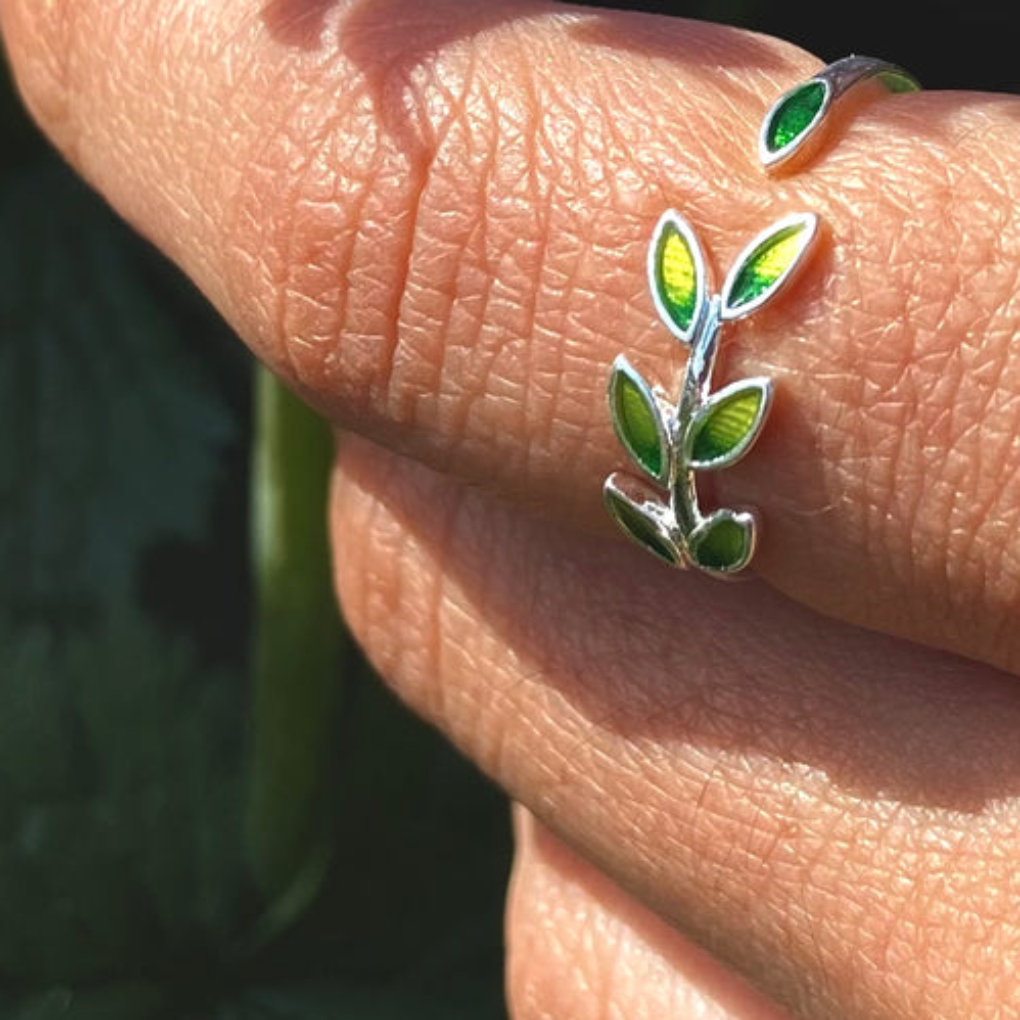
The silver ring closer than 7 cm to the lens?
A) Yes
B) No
B) No
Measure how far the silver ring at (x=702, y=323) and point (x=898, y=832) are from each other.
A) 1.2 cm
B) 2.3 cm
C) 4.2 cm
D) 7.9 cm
B) 2.3 cm
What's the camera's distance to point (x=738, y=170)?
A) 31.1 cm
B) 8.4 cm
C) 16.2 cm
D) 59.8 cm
C) 16.2 cm
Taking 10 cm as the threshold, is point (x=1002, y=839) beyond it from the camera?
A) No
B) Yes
B) Yes
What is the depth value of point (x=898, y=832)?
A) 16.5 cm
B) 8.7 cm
A) 16.5 cm
